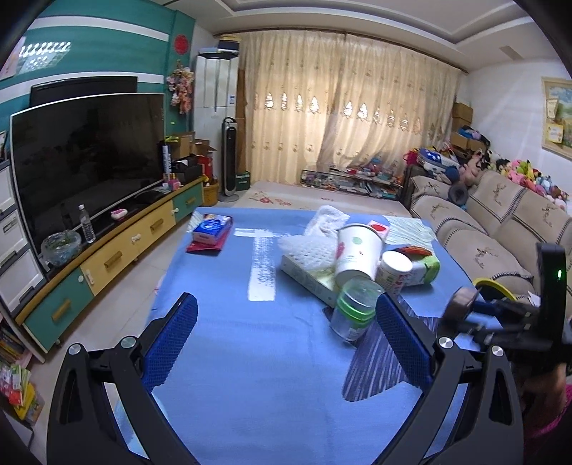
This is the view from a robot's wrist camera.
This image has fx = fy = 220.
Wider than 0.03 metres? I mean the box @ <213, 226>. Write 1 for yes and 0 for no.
1
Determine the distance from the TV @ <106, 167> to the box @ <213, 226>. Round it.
From the TV @ <106, 167> to the box @ <213, 226> it is 1.43 metres.
